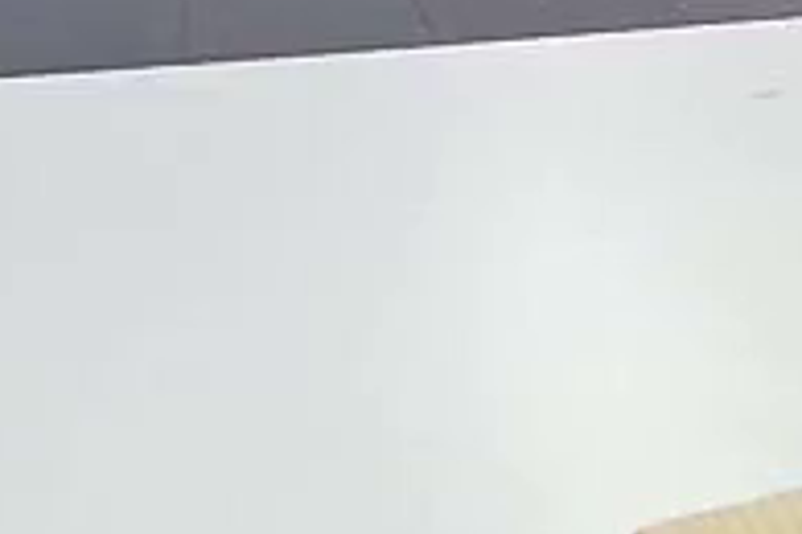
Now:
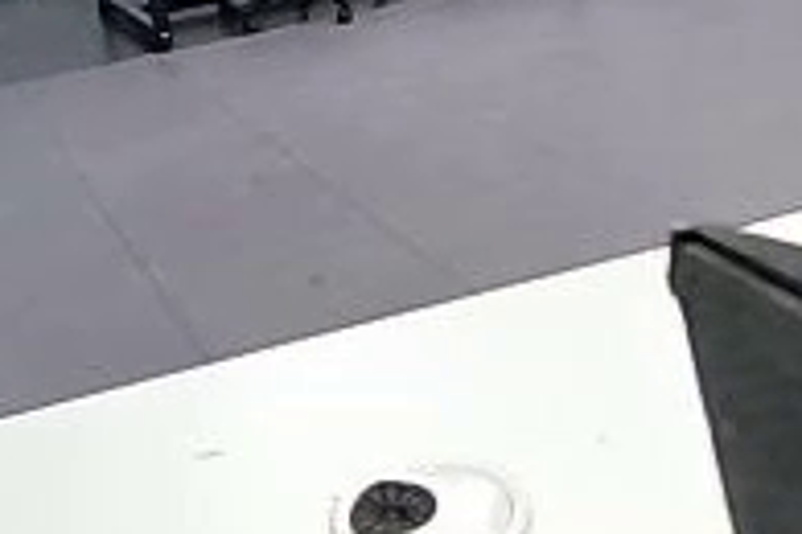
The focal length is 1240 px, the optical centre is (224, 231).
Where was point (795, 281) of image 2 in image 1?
on the gripper
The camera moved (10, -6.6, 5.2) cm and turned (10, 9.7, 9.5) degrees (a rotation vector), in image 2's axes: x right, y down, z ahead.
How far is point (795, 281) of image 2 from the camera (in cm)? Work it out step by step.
Same point in image 1: it moves with the camera, so can't triangulate
Depth by eye ≈ 7.9 cm
